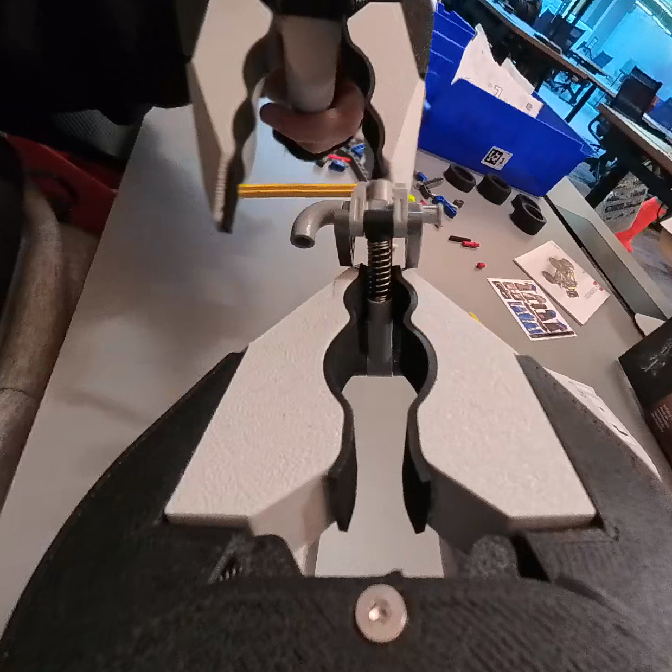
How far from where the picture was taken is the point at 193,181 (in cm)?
32.5

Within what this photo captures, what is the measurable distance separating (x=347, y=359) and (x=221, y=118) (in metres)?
0.107

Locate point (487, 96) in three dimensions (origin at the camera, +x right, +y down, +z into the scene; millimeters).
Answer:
(196, -309, 522)

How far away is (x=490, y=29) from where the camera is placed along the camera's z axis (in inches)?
121.09

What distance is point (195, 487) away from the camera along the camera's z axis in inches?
2.82

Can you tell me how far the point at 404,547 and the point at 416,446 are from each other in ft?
0.549

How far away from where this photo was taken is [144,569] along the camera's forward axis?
62 mm

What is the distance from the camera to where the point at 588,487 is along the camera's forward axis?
0.065m

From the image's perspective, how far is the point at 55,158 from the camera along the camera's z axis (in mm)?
537

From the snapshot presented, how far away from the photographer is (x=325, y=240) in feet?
1.150

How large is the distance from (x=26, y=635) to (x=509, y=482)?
6.5 centimetres

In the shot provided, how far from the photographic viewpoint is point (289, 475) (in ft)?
0.235

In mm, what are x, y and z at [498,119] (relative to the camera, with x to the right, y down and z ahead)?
(221, -294, 548)

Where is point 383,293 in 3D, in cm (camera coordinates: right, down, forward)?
(1.5, -1.3, 12.6)

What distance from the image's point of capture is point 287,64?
209 mm

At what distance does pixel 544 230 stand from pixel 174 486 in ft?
2.108

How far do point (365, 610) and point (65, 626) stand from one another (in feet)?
0.117
